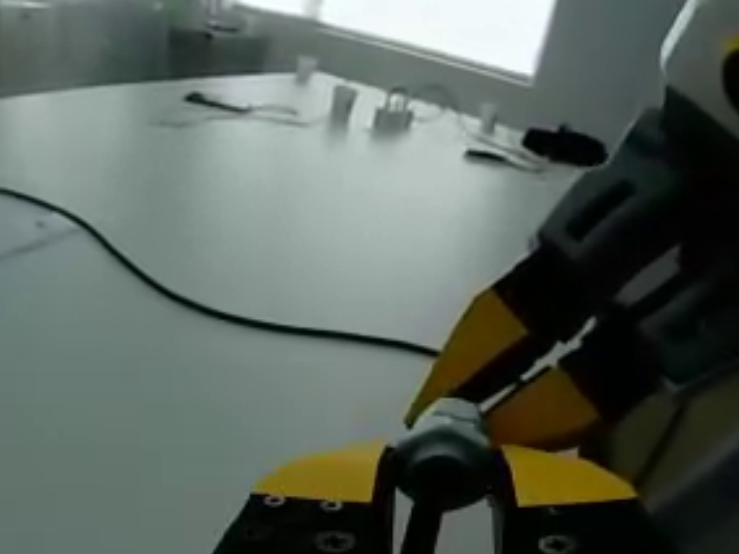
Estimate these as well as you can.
Tell me how far it is between the surface at (x=308, y=128) and the surface at (x=204, y=154). In millimeters, please. Roughly is fine. Answer in a sentence. Answer: The actual distance between the surface at (x=308, y=128) and the surface at (x=204, y=154) is close to 383 millimeters.
What's the depth to the surface at (x=558, y=422)? In millimeters, please. Roughly is fine. Answer in a sentence. Answer: The z-distance from the camera to the surface at (x=558, y=422) is 140 millimeters.
Which of the surface at (x=1, y=71) or the surface at (x=147, y=339) is the shorter distance from the camera? Answer in a sentence. Answer: Comparing the surface at (x=1, y=71) and the surface at (x=147, y=339), the smaller distance from the camera belongs to the surface at (x=147, y=339).
